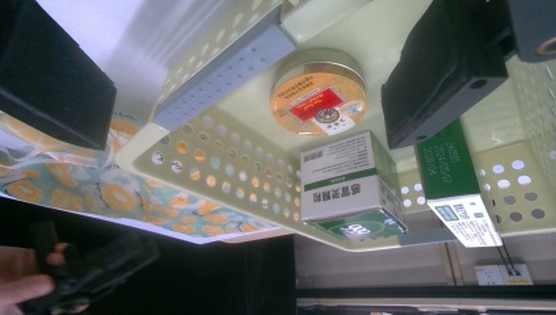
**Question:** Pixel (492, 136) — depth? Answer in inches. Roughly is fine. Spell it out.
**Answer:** ten inches

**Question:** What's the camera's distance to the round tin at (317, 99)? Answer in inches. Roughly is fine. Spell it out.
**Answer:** eight inches

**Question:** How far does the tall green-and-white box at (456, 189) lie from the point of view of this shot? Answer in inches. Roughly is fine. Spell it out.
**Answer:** six inches

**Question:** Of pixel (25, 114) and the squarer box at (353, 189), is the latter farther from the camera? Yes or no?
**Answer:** yes

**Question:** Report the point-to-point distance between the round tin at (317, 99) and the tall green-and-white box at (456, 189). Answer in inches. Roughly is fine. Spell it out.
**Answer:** four inches

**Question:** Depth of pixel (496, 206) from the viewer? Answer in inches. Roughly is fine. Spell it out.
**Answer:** ten inches

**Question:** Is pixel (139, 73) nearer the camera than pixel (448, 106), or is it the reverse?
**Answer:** pixel (448, 106)

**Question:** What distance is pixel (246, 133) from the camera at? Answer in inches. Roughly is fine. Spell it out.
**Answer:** ten inches

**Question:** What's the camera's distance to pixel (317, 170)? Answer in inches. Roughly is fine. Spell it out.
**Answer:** eleven inches

